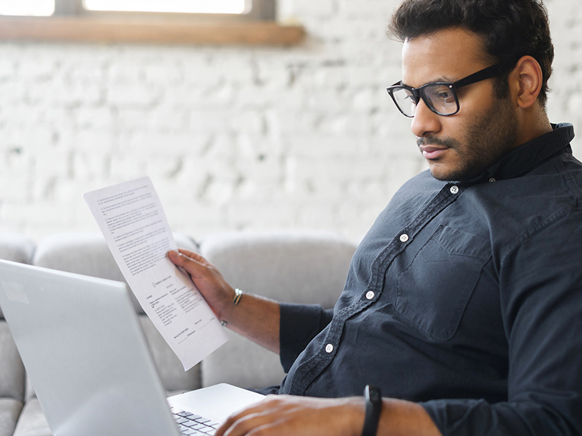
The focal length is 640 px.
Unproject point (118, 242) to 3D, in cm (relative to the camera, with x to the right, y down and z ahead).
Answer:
(-28, 4, 108)

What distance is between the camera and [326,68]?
2.36 m

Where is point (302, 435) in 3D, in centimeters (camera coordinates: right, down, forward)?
(1, 26, 78)

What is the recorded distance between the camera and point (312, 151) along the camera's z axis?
2.37 m

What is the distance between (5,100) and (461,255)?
1.82 meters

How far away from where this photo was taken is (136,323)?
752mm

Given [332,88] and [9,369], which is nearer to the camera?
[9,369]

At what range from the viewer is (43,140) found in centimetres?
228

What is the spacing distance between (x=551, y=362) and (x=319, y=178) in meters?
1.62

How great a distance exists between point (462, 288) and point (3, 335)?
133 centimetres

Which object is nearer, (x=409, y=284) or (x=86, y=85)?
(x=409, y=284)

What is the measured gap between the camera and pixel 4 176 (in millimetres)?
2280

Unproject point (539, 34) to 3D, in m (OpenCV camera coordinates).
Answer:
(0.45, -0.34, 1.15)

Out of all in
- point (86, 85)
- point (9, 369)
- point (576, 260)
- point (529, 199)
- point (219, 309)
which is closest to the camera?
point (576, 260)

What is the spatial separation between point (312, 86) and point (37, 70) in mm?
949

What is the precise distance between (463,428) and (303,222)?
1.62 meters

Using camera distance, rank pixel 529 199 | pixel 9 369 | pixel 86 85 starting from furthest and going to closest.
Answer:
pixel 86 85 → pixel 9 369 → pixel 529 199

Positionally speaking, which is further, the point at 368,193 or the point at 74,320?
the point at 368,193

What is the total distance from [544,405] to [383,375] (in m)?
0.30

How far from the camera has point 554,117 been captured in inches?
94.9

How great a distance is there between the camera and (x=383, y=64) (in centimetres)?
237

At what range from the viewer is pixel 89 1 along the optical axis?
7.63 feet

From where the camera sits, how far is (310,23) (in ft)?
7.70
